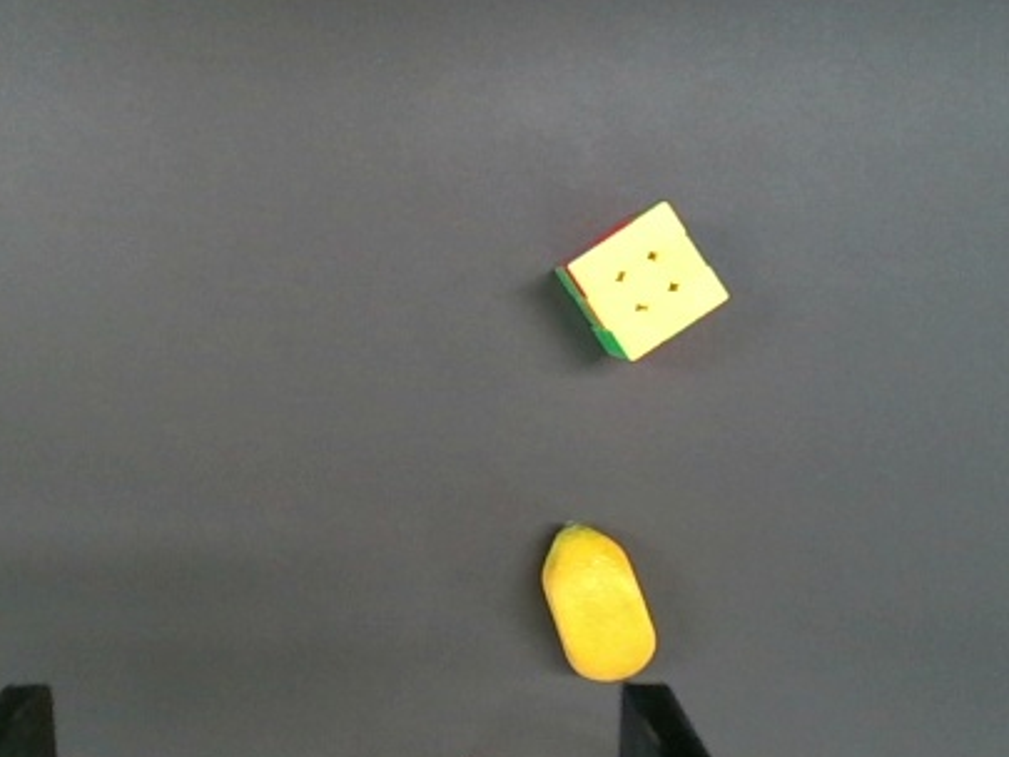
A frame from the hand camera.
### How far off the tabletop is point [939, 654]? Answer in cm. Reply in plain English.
Its height is 0.0 cm.

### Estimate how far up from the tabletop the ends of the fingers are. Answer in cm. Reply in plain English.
The drop is 37.0 cm.

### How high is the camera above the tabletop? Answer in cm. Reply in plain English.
It's 52.0 cm up.

